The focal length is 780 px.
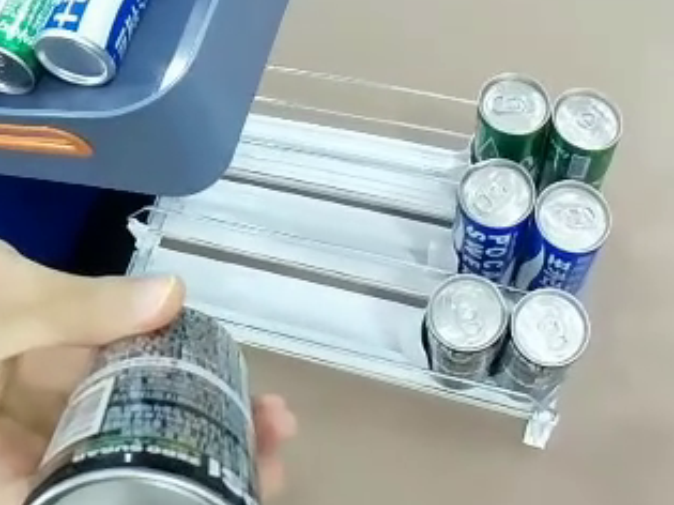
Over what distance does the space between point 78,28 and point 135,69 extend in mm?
47

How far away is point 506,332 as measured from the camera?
501 millimetres

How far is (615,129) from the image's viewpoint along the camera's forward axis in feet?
1.709

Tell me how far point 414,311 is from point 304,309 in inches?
3.53

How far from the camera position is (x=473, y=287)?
1.647ft

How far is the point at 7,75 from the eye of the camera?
418mm

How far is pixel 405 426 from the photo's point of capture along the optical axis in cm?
59.3

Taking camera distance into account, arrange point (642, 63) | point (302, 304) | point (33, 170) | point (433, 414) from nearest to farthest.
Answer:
point (33, 170) < point (433, 414) < point (302, 304) < point (642, 63)

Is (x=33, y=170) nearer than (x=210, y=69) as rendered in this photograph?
No

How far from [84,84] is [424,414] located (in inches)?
13.91

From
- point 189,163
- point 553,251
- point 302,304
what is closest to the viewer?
point 189,163

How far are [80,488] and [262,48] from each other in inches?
12.08

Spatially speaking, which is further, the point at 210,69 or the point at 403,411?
the point at 403,411

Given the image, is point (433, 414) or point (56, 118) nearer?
point (56, 118)

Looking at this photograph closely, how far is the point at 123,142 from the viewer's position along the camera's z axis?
361mm

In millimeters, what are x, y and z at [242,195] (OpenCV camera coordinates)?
(-83, -51, 684)

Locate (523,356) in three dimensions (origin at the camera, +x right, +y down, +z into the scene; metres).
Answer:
(0.121, 0.064, 0.485)

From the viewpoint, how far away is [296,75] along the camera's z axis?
2.413 ft

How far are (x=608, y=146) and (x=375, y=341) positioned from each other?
0.239 metres

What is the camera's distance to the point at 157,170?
387 mm

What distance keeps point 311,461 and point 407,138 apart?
298mm

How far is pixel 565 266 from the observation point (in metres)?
0.507

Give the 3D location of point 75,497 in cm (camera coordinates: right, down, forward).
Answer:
(-5.6, 5.3, 15.4)
